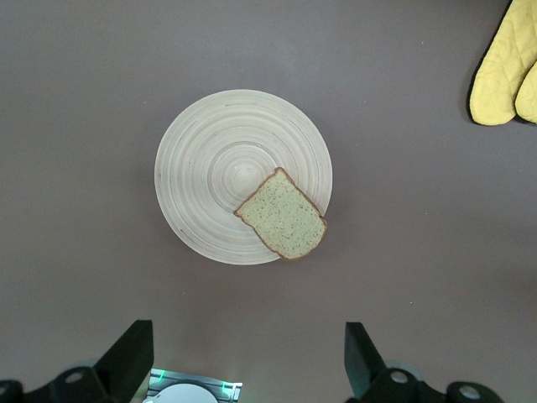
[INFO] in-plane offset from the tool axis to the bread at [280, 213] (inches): right: 1; up: 1
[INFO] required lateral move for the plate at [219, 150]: left
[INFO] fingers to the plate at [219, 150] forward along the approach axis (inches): 16
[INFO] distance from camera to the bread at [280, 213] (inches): 22
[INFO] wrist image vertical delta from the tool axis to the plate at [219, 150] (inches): up: 5
